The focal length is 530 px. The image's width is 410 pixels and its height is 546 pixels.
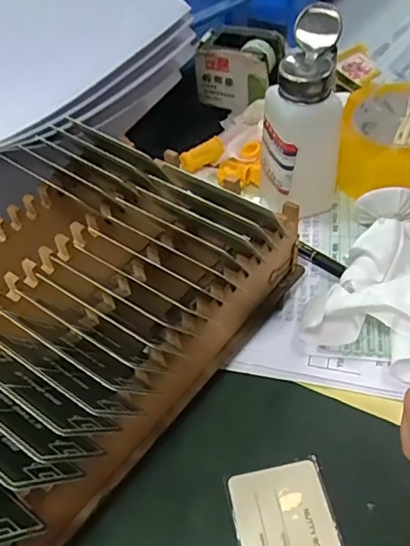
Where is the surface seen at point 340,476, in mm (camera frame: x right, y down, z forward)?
(81, 123, 311)

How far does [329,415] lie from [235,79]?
33.5 cm

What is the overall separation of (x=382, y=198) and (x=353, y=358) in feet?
0.43

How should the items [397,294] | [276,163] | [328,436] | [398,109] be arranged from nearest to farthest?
[328,436] → [397,294] → [276,163] → [398,109]

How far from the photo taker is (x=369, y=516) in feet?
0.97

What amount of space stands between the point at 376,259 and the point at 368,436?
0.445 feet

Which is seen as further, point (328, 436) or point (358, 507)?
point (328, 436)

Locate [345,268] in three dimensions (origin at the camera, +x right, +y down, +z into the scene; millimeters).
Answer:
(110, -3, 411)

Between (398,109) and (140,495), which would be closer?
(140,495)

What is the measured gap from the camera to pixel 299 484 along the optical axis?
31.0 centimetres

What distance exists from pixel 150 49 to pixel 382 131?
0.737 ft

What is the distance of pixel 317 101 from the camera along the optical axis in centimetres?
39.1

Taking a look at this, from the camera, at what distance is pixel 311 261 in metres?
0.43

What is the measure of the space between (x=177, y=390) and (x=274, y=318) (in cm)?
9.9

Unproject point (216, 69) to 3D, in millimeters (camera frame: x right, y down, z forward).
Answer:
(12, -194, 527)

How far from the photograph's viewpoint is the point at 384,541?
285mm

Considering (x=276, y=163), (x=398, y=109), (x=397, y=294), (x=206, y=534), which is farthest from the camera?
(x=398, y=109)

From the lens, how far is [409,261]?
16.40 inches

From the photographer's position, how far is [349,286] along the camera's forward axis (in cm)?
39.1

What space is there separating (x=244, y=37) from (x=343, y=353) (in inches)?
12.71

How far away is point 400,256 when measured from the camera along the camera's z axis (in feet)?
1.37

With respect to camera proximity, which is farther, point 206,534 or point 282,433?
point 282,433

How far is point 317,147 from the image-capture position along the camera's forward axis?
1.416 ft
